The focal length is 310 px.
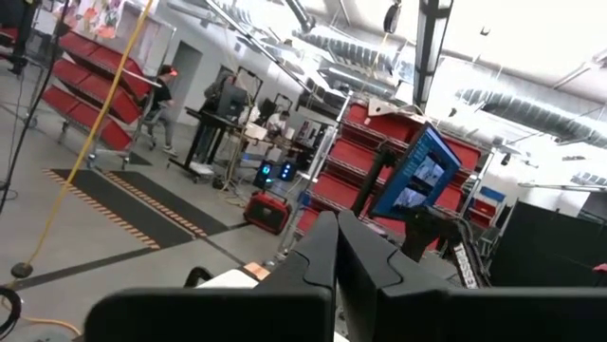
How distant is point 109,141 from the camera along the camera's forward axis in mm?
3431

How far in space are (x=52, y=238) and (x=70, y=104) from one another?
212.5 cm

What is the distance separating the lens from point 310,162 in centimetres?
529.6

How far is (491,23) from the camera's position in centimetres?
333.1

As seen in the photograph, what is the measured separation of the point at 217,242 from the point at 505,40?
3887 millimetres

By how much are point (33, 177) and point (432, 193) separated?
3222mm

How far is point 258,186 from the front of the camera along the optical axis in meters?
5.146

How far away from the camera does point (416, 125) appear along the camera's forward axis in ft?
8.135

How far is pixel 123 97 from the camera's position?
3.424 m

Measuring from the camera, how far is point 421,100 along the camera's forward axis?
3.800 meters

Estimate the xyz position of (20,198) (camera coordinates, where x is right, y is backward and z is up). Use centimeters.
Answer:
(-215.7, -229.8, -17.8)

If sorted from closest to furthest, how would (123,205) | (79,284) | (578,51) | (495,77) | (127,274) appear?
1. (79,284)
2. (127,274)
3. (123,205)
4. (578,51)
5. (495,77)

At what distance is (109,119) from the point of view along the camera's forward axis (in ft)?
11.150

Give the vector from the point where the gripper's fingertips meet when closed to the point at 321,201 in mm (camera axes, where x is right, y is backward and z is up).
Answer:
(132, -2637, -225)

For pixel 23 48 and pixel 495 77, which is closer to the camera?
pixel 23 48

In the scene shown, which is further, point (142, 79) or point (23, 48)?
point (142, 79)

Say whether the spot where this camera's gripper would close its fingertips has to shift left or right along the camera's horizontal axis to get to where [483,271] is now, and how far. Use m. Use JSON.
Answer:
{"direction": "right", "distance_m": 0.327}

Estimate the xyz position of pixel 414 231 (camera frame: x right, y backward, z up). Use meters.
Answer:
(0.247, -0.695, -0.129)

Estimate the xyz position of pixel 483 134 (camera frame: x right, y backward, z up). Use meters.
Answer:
(2.874, -4.952, 0.648)

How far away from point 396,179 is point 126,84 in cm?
331.6

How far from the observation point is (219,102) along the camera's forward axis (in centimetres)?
432.6

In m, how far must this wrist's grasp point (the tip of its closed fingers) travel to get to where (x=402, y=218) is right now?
1.521

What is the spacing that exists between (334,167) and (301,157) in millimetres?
2571

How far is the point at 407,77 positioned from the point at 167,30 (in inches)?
127.86

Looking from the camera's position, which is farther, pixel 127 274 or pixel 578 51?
pixel 578 51

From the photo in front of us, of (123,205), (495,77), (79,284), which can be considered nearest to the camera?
(79,284)

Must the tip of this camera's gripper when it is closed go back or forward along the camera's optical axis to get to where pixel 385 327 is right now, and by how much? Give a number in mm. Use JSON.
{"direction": "back", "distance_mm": 54}
